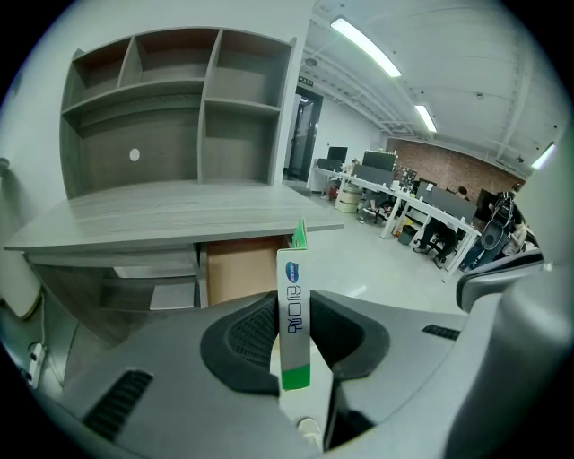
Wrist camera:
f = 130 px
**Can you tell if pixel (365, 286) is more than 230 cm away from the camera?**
no

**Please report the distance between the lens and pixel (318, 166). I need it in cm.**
Somewhere near 312.3 cm.

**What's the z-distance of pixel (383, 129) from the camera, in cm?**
It's about 335.0 cm away.

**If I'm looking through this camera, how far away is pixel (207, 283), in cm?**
Its depth is about 21.7 cm.

